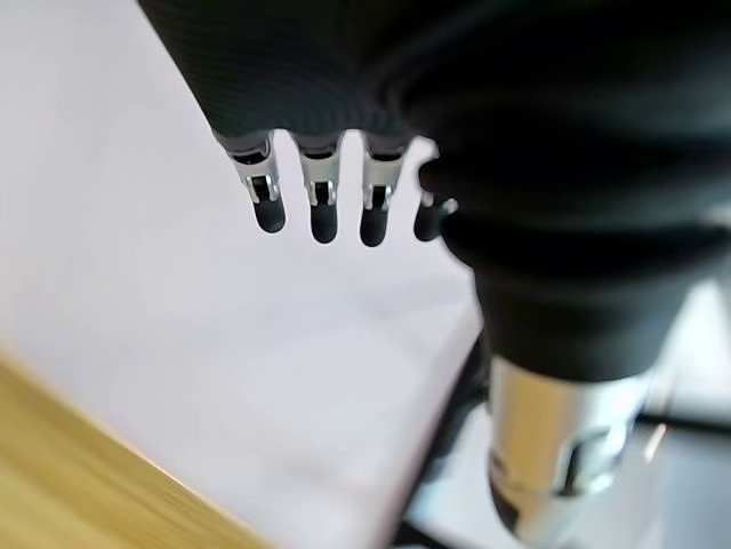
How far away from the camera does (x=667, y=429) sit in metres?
0.404

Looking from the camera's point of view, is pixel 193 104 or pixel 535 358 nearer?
pixel 535 358

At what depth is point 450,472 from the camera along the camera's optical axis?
0.330 metres

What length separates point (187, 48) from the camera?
0.064 meters

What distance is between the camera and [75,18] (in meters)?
0.217

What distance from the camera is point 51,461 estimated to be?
173mm

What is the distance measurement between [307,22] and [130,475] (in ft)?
0.751

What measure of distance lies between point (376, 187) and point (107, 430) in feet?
0.625

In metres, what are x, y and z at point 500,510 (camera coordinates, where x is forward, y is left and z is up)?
(0.114, -0.041, -0.069)

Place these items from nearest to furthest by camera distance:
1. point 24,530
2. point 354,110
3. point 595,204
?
1. point 595,204
2. point 354,110
3. point 24,530

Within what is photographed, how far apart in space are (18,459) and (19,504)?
28 mm

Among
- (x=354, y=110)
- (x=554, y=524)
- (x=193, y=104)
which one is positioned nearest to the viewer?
(x=354, y=110)

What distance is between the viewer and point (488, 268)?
65 millimetres

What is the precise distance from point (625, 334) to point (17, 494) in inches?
8.94

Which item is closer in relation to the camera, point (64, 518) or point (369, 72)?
point (369, 72)

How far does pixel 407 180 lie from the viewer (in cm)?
37.9

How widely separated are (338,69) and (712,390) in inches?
22.25

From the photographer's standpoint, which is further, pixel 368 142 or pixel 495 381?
pixel 368 142

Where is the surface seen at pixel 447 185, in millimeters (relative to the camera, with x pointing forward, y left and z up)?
(65, -14, 20)

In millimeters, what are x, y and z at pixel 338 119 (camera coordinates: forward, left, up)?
(75, 7, 37)

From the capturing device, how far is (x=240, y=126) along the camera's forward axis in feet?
0.273

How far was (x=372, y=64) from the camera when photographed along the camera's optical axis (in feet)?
0.181
